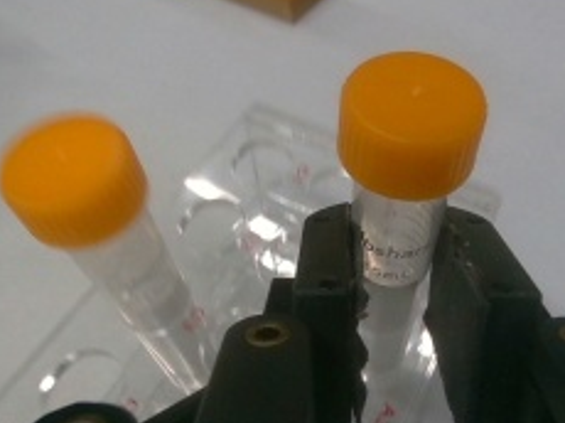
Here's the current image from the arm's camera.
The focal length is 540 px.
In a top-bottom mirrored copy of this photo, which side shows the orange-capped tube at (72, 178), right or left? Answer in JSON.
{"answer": "left"}
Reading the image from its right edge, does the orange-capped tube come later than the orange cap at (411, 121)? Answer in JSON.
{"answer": "yes"}
